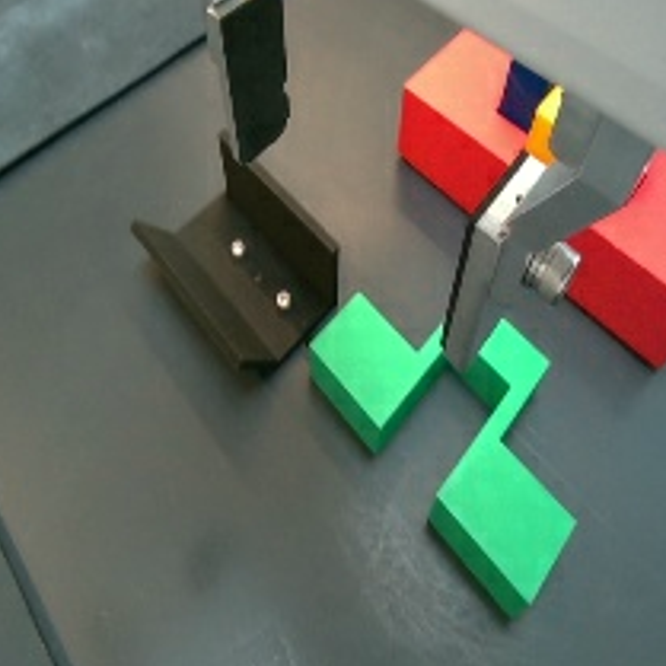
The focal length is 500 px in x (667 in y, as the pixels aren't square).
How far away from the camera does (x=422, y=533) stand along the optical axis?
0.29 m

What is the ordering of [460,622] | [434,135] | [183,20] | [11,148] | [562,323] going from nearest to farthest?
[460,622] → [562,323] → [434,135] → [11,148] → [183,20]

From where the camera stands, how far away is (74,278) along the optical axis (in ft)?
1.20

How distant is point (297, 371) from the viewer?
0.34 metres

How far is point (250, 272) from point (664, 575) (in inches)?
11.57

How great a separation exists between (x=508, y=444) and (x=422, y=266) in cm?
11.7

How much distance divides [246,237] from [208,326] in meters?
0.09

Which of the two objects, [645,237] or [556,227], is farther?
[645,237]

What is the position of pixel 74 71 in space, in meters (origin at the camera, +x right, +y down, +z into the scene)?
(-0.228, -0.173, 0.431)

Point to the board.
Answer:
(485, 129)

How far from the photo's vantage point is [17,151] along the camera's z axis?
0.41m

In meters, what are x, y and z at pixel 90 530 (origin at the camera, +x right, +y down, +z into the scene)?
(-0.143, 0.087, 0.290)

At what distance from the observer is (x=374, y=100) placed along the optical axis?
45.6cm

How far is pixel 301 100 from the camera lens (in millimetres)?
455

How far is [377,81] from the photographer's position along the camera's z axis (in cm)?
46.7

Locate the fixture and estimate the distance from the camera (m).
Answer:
(240, 272), 0.362 m

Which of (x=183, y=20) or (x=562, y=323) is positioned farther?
(x=183, y=20)

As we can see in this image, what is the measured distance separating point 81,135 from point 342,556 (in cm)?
35.5

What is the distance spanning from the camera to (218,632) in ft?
0.88
